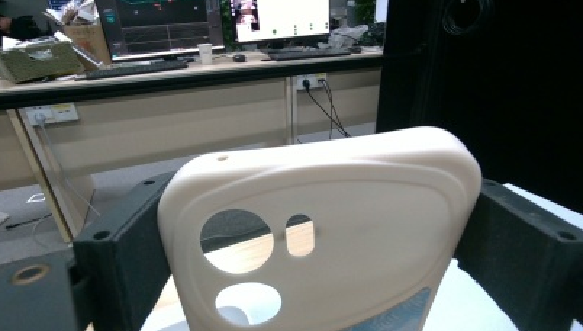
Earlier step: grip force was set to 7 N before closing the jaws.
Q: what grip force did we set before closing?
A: The grip force was set to 7 N.
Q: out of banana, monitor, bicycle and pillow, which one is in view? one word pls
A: Monitor
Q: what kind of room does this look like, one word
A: Office
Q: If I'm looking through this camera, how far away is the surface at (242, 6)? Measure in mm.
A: 1740
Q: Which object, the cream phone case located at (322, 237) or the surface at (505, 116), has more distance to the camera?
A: surface at (505, 116)
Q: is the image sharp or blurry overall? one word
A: Soft
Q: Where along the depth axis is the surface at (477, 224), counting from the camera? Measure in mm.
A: 85
